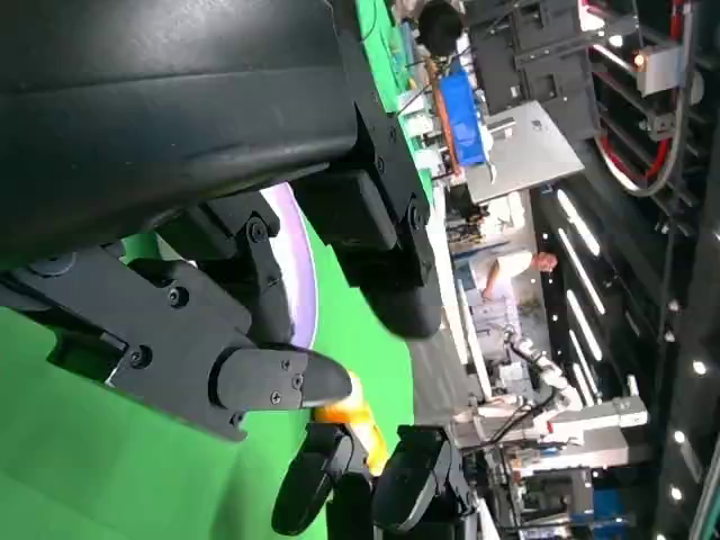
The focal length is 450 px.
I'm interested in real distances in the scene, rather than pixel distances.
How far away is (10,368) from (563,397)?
2690 mm

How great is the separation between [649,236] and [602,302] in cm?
111.1

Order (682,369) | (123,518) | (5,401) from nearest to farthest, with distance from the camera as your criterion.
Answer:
(5,401)
(123,518)
(682,369)

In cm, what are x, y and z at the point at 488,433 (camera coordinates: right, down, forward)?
(76.3, 101.1, 274.6)

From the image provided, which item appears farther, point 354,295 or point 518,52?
point 518,52

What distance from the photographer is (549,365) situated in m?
2.363

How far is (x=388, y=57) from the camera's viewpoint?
1005 mm

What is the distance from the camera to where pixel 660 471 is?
5.280 metres

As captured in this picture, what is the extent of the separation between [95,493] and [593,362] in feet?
21.551

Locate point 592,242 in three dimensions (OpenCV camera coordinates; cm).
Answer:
(290.1, -37.8, 565.5)

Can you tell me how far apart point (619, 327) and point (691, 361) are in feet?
4.258

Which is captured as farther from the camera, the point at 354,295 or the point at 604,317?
the point at 604,317

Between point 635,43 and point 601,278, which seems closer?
point 635,43

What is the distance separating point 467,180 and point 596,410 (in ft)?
5.851

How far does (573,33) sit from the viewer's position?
7.258 ft

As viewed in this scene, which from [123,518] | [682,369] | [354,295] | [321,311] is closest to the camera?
[123,518]

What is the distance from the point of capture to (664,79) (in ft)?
13.736

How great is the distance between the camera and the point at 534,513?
299.7 centimetres

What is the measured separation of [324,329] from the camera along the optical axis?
1.518 feet

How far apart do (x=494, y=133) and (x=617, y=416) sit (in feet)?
5.877

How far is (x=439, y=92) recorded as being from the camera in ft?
3.739

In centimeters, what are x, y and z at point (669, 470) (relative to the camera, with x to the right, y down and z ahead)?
(345.6, 227.5, 497.9)

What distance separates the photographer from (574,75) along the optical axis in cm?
225.7
